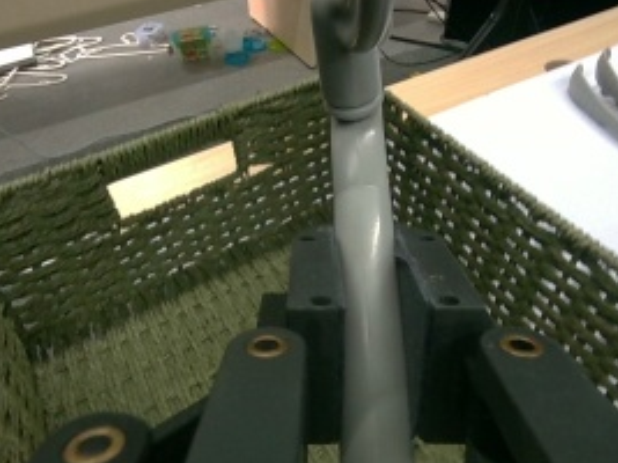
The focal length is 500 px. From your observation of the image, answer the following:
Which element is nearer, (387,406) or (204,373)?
(387,406)

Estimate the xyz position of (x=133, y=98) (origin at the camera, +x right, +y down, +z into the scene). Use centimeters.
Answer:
(-62.3, -47.3, 179.3)

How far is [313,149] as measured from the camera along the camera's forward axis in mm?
352

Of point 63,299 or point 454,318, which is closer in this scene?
point 454,318

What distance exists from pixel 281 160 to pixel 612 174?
297 mm

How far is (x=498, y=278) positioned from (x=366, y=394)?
0.214m

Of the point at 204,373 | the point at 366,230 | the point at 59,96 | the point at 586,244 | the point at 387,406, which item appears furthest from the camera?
the point at 59,96

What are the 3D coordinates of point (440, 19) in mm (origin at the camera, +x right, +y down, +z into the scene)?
(541, -867, 2033)

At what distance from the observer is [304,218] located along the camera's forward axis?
1.259ft

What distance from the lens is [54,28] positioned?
1.448 m

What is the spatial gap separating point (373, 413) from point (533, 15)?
1.666m

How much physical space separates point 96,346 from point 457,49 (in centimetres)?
181.9

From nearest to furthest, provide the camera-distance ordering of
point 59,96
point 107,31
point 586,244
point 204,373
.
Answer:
point 586,244 < point 204,373 < point 59,96 < point 107,31

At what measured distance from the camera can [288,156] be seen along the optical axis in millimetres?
343

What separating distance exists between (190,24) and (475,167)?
2174mm

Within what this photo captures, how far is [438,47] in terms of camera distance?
6.181 ft

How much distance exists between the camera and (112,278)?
324 mm

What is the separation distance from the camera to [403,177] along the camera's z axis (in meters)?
0.317

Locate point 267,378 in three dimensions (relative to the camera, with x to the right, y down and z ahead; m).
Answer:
(-0.005, 0.019, 0.065)

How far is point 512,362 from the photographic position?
0.220 ft

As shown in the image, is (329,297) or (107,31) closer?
(329,297)

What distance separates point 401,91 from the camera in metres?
0.568

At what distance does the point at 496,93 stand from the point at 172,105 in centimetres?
142.8
